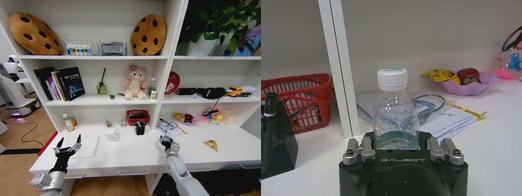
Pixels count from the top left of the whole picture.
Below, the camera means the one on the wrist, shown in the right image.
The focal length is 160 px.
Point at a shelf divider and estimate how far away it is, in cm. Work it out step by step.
Position in the image: (340, 69)
Edges: (330, 69), (350, 65)
Apparent span = sqrt((350 - 330)^2 + (69 - 65)^2) = 20 px
Actual span ≈ 3.7 cm
Distance from the camera = focal length * actual span / apparent span = 160 * 3.7 / 20 = 29.6 cm
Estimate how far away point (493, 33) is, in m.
0.704
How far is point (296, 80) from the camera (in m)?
0.481
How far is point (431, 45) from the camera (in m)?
0.618
